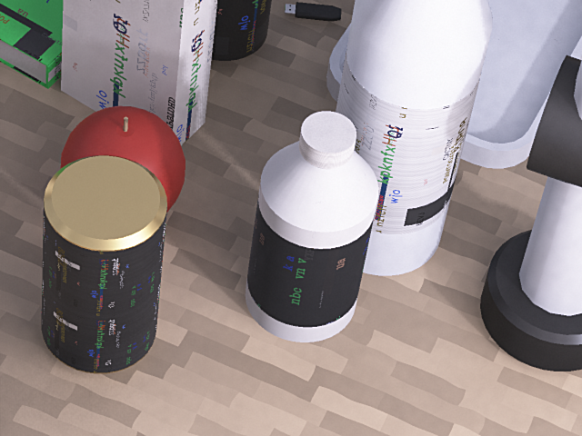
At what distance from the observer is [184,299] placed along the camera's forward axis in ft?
4.223

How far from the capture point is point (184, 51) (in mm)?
1286

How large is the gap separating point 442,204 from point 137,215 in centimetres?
20.6

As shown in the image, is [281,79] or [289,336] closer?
[289,336]

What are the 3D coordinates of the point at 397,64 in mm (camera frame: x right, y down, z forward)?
(57, -82, 1173)

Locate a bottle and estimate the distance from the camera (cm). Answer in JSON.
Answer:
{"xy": [311, 232], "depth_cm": 119.7}

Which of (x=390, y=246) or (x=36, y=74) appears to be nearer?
(x=390, y=246)

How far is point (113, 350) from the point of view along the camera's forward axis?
1.227 meters

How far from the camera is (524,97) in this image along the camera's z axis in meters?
1.412

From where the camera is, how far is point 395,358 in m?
1.275

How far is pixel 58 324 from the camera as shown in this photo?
1221 mm

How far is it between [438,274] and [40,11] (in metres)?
0.307

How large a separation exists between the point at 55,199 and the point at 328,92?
28.6 centimetres

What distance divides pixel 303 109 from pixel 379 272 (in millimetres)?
137

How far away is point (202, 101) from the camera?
1352 millimetres

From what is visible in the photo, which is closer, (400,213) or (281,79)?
(400,213)

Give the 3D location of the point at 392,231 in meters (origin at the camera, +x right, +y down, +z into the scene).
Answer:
(0.059, 0.008, 1.279)

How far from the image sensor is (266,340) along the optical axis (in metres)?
1.274
